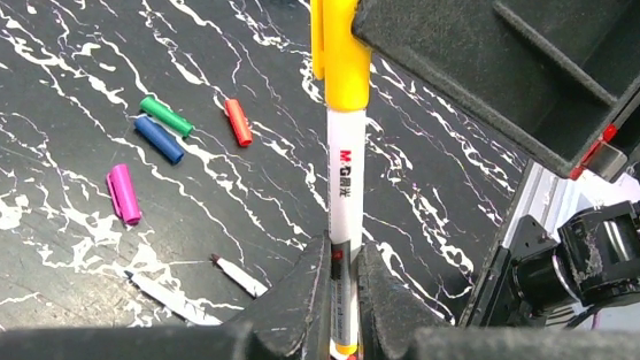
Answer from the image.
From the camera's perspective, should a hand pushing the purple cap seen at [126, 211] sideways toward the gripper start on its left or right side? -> Left.
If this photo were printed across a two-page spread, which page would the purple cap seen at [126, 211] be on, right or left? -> Left.
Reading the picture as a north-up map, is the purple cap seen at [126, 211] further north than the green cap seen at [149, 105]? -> No.
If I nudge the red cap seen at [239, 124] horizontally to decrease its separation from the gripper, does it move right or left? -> Right.
